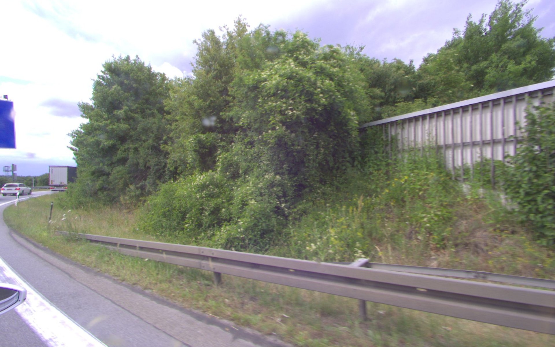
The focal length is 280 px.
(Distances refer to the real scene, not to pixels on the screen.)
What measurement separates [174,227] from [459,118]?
833 centimetres

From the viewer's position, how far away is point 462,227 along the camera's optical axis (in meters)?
5.43

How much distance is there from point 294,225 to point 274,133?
2362 millimetres

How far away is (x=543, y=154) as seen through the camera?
15.0ft

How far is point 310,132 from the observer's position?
25.2 ft

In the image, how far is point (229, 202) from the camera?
28.7ft

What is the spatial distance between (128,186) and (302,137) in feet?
37.6

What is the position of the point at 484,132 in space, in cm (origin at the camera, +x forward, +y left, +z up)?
(596, -435, 93)

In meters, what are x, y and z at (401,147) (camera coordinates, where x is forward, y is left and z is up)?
(7.87, -3.42, 0.85)

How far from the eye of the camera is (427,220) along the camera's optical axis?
18.2ft

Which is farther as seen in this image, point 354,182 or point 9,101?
point 9,101

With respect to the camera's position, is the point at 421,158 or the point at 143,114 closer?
the point at 421,158

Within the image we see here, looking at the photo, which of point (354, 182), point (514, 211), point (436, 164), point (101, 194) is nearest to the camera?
point (514, 211)

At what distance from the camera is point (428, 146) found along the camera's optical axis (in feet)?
22.4

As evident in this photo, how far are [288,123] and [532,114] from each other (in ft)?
15.1

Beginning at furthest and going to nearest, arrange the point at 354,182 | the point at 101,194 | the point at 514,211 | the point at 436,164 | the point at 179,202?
the point at 101,194 > the point at 179,202 > the point at 354,182 > the point at 436,164 > the point at 514,211

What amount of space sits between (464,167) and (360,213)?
8.27ft

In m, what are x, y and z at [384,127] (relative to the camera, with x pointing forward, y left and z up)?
(8.24, -3.11, 1.44)

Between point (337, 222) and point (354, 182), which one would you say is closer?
point (337, 222)

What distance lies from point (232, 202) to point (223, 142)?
2.95 m

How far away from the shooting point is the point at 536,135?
4660 millimetres

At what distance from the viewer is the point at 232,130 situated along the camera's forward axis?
11.1m

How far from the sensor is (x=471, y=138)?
20.3 ft
